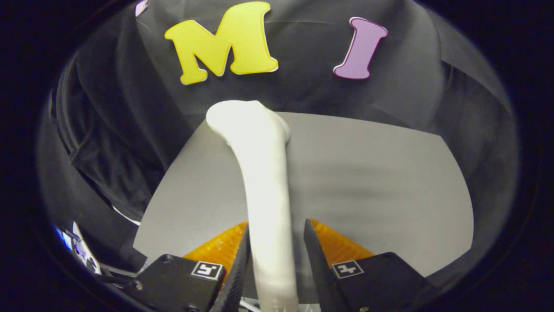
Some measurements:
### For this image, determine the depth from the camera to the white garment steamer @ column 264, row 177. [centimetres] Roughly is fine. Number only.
15

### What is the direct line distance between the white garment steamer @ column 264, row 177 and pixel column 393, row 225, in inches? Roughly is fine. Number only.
6

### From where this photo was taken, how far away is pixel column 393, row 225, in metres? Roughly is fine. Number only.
0.12

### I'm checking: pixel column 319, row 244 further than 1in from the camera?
Yes

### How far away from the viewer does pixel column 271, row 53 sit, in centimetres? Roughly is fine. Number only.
42

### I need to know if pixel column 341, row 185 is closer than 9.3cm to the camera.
No

